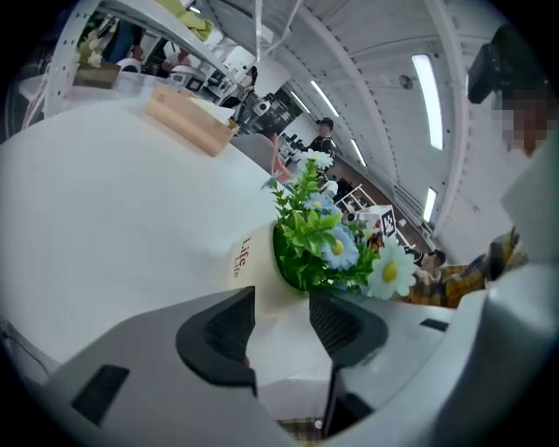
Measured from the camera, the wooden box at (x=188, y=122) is 22.5 cm away.
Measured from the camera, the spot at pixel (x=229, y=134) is 28.6 cm away.
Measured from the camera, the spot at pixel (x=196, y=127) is 23.8 cm away.
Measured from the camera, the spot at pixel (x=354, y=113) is 279.3 cm away.
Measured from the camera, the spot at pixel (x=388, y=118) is 187.2 cm away.
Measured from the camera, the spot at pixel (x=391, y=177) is 332.1 cm away.
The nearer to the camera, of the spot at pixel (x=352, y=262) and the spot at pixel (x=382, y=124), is the spot at pixel (x=352, y=262).
